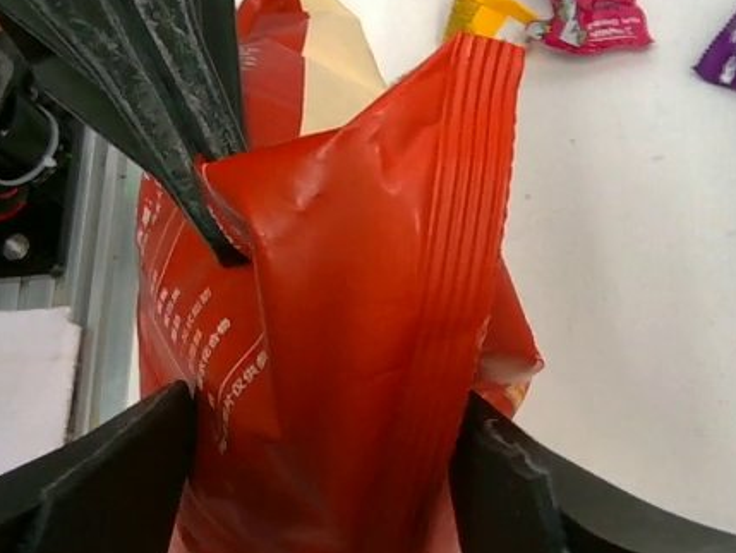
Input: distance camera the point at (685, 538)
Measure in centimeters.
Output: 6.9 centimeters
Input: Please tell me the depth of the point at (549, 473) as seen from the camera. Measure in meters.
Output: 0.094 meters
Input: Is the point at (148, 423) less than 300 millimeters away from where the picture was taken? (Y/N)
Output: Y
